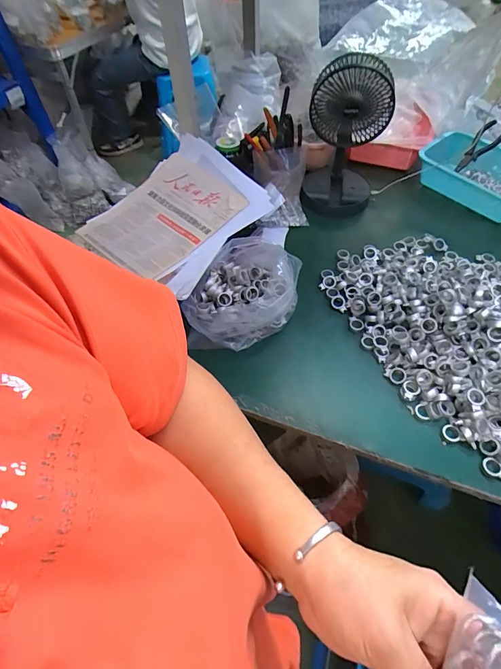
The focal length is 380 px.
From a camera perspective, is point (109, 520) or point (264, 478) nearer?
point (109, 520)

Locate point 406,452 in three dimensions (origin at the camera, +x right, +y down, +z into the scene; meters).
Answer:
(0.235, 0.177, 0.566)

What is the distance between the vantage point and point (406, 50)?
2.447ft

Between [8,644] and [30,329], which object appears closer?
[8,644]

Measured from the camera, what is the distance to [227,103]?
0.941 meters

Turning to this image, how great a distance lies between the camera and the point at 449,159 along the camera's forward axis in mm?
919

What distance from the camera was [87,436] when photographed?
0.157m

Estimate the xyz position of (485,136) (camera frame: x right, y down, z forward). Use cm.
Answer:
(55.8, -46.9, 89.7)

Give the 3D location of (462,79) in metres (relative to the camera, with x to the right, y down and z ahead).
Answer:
(0.283, -0.340, 0.503)

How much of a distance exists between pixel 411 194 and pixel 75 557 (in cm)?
97.4

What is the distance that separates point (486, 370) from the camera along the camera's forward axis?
0.558m

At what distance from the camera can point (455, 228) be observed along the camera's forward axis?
33.61 inches

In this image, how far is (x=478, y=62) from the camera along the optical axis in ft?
1.588

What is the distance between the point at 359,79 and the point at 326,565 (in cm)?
81.0

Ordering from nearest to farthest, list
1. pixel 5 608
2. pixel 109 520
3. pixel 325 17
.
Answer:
pixel 5 608 → pixel 109 520 → pixel 325 17

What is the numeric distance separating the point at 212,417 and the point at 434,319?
0.497 meters

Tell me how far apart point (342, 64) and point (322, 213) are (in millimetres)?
289

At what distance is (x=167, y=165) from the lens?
0.841 m

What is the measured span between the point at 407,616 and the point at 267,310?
478mm

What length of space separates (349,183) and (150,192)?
1.525ft

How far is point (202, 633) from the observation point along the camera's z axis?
0.559 ft

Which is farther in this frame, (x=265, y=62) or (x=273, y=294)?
(x=265, y=62)

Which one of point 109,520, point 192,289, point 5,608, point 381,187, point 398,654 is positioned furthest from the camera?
point 381,187
